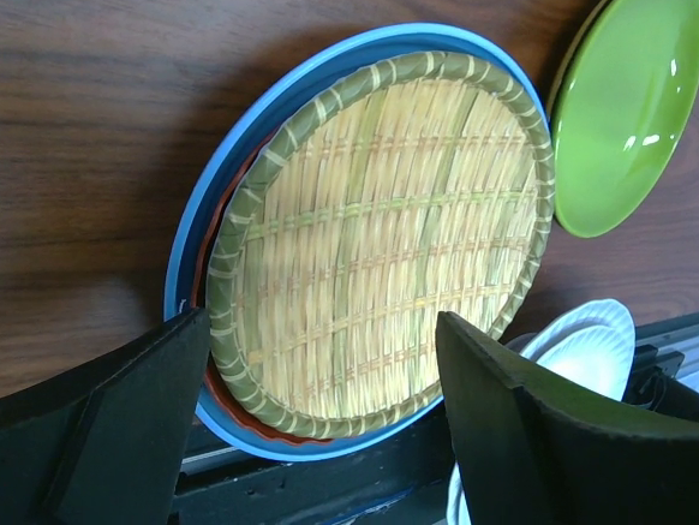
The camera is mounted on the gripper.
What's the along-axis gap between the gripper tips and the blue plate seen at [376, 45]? Approx. 7.2 centimetres.
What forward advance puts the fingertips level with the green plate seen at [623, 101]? Approx. 17.2 centimetres.
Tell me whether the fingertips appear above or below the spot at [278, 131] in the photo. Below.
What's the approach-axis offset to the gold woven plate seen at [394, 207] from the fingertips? Approx. 6.1 centimetres.
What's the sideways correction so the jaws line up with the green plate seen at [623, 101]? Right 17.9 centimetres.
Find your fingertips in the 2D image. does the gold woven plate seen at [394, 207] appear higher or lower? Higher.
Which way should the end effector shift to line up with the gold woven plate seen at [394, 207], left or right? Right.
